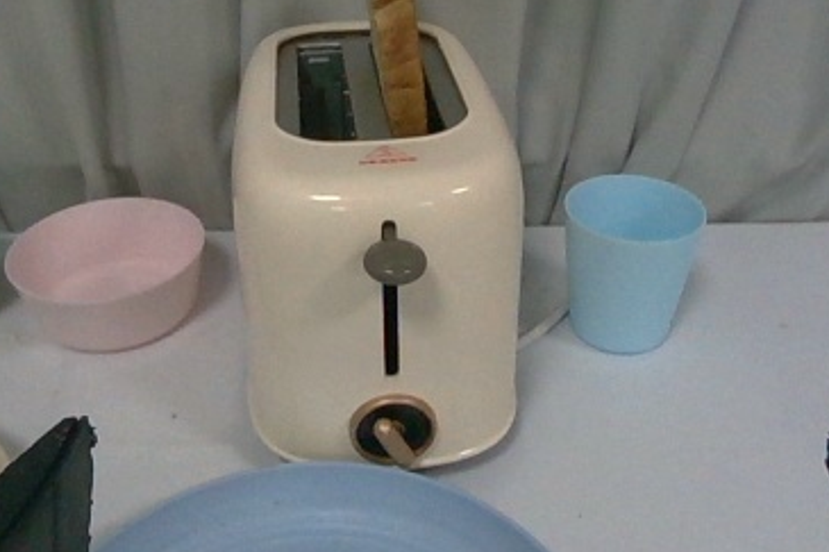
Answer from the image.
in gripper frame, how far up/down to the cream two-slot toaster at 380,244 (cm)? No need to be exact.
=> Move 12 cm down.
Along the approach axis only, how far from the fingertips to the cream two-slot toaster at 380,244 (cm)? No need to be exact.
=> 23 cm along the approach axis.
